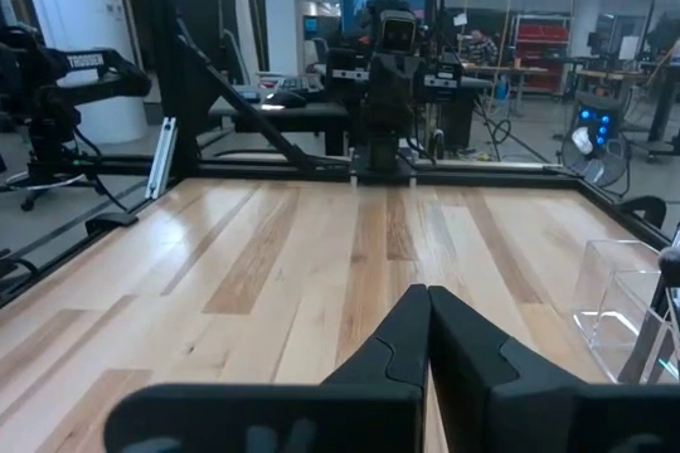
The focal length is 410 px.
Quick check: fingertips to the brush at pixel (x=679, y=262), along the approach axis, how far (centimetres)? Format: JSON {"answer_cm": 14.0}
